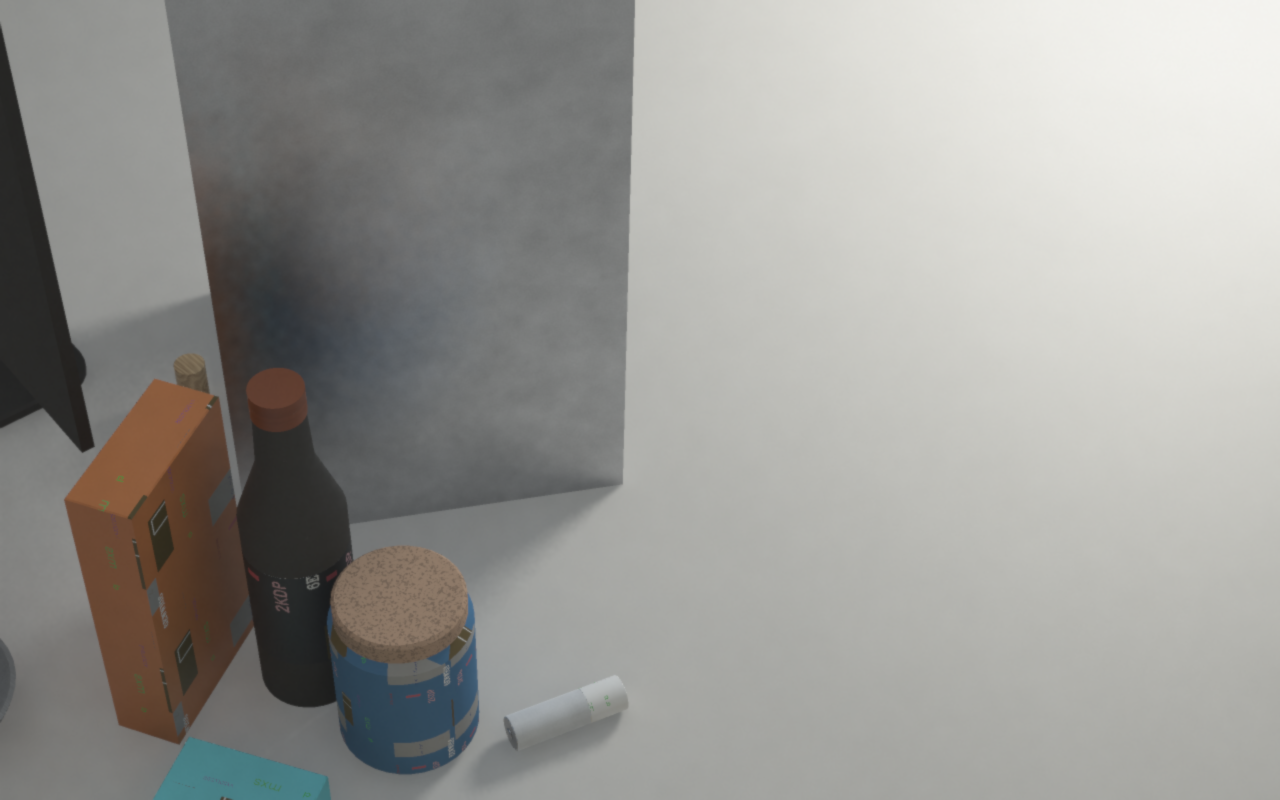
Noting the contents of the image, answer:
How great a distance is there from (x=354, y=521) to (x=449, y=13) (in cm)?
38.0

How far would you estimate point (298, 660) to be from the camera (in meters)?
1.232

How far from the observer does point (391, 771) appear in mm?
1224

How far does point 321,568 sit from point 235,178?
21.5 centimetres

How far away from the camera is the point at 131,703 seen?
122.9cm

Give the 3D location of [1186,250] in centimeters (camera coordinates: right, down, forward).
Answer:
(39.3, -10.8, 156.8)

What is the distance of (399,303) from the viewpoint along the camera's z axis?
124.4cm

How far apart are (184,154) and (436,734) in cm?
59.7

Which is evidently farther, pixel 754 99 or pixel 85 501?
pixel 754 99

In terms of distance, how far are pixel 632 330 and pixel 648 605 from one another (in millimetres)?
244

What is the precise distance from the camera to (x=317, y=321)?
1.240 meters

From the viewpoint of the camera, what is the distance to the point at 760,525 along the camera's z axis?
4.499ft

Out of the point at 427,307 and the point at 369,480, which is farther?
the point at 369,480

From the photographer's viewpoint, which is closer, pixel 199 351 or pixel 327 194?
pixel 327 194

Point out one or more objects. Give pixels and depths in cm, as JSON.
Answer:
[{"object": "jar", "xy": [404, 659], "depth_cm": 115.7}, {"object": "bottle", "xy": [291, 542], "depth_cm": 116.4}]

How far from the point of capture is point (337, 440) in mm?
1310

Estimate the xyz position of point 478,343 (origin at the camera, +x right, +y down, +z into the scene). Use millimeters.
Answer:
(-95, -33, 1279)

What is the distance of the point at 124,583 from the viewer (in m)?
1.148
